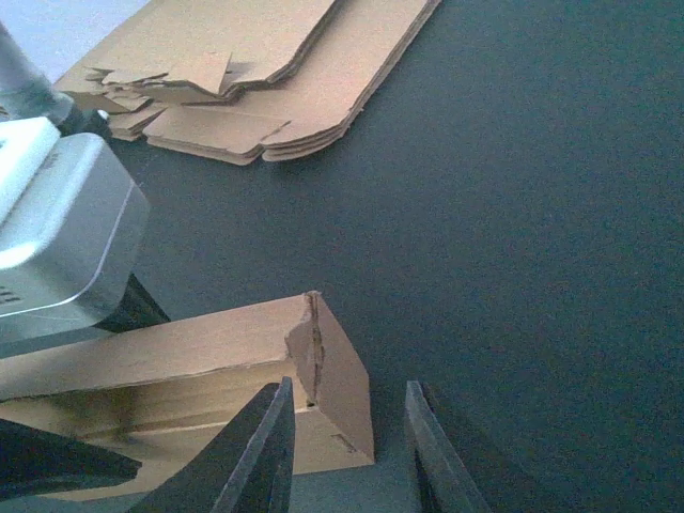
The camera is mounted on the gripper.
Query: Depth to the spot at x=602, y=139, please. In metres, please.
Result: 0.290 metres
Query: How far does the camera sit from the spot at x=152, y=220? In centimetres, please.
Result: 38.1 centimetres
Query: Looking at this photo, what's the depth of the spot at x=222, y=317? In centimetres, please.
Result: 17.3 centimetres
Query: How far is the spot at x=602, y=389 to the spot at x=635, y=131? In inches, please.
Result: 7.4 inches
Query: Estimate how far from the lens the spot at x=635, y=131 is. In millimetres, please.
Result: 285 millimetres
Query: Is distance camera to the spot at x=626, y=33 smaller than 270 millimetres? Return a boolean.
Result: False
